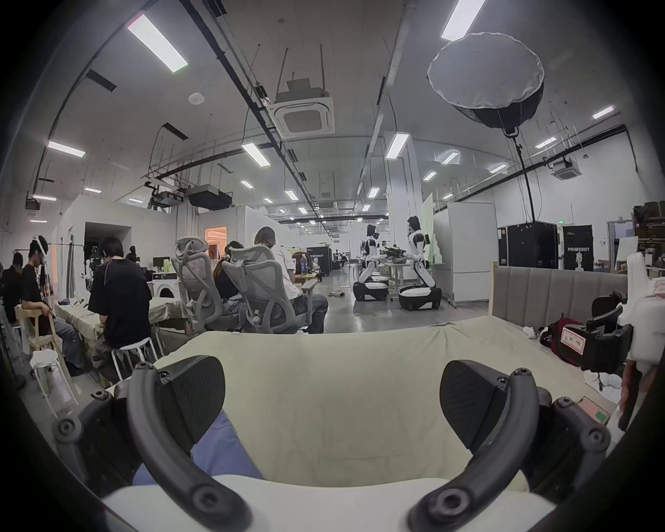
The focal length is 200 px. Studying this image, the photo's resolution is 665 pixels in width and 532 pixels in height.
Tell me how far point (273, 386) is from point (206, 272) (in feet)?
3.620

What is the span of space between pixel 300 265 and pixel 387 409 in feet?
5.977

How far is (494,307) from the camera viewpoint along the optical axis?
103.9cm

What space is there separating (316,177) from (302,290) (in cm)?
725.2

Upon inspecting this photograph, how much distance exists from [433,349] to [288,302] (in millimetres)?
997

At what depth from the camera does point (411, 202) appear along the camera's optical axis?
5667 millimetres

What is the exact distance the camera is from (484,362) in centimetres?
59.0

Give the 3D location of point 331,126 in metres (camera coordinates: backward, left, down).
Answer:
(-2.895, 0.028, -2.452)

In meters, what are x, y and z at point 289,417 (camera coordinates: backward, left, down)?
(-0.451, 0.126, 0.435)

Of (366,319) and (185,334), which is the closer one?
(185,334)

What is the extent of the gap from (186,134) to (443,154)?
28.796ft

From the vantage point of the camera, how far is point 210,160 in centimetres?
396.8

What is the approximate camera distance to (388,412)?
0.453 m

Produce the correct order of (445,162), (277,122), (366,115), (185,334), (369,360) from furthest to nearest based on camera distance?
(445,162) > (366,115) > (277,122) > (185,334) > (369,360)

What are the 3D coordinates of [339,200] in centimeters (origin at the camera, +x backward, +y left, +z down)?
(-837.6, -29.4, -292.2)

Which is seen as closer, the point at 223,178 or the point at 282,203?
the point at 223,178

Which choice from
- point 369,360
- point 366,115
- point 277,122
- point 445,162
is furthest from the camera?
point 445,162

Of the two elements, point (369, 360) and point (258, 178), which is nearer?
point (369, 360)

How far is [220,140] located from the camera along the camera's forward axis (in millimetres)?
4525

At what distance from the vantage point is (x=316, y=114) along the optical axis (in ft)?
8.356

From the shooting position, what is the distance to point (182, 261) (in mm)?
1244

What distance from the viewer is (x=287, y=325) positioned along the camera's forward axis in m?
1.416

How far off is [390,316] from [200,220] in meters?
7.382
